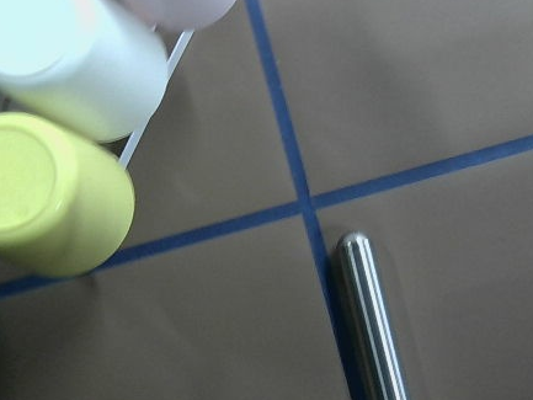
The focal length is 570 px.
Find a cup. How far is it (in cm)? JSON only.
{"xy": [28, 191], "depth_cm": 23.6}
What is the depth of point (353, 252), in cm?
36.7
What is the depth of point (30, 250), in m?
0.248
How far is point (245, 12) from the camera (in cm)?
40.0
